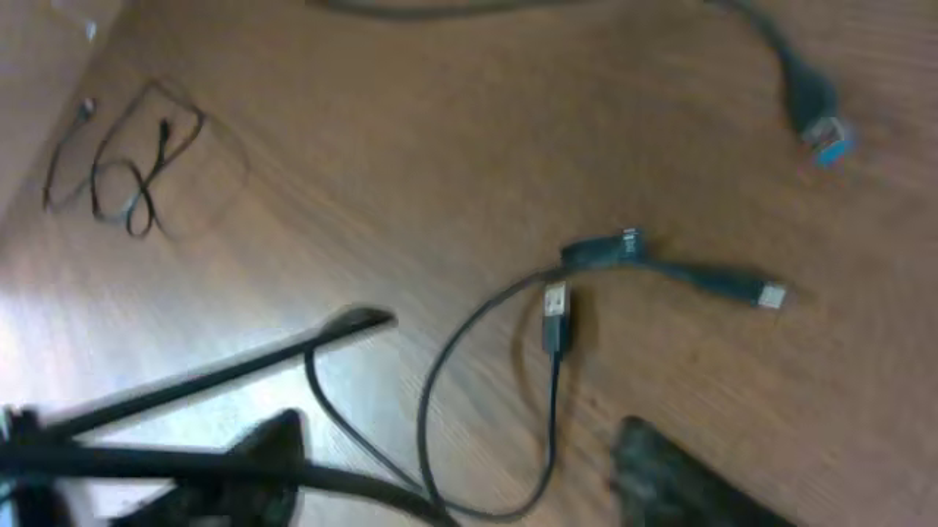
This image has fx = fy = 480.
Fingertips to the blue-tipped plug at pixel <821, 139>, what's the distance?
I estimate 18.1 cm.
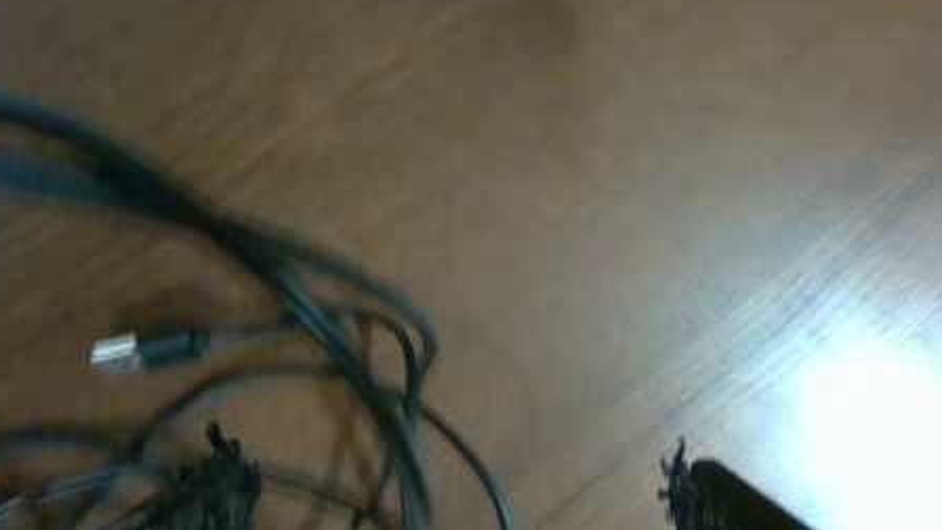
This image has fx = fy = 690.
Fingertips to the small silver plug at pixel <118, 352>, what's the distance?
I estimate 16.7 cm.
